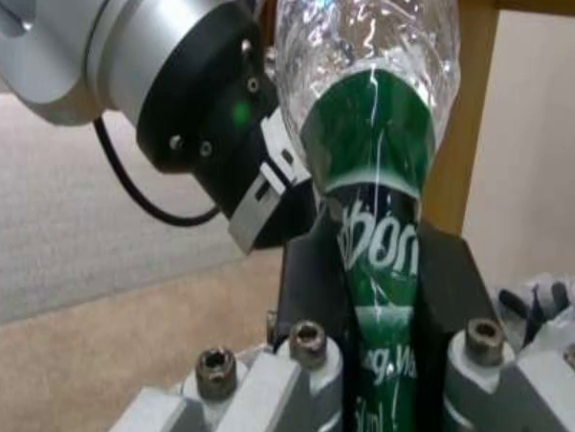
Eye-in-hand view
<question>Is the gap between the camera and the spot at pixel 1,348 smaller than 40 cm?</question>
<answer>No</answer>
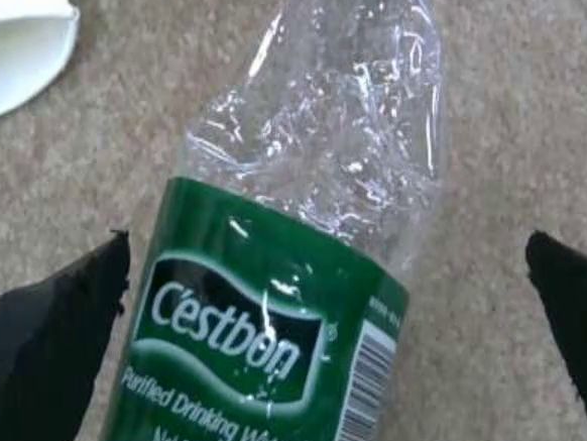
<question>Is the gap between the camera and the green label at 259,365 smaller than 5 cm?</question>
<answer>No</answer>
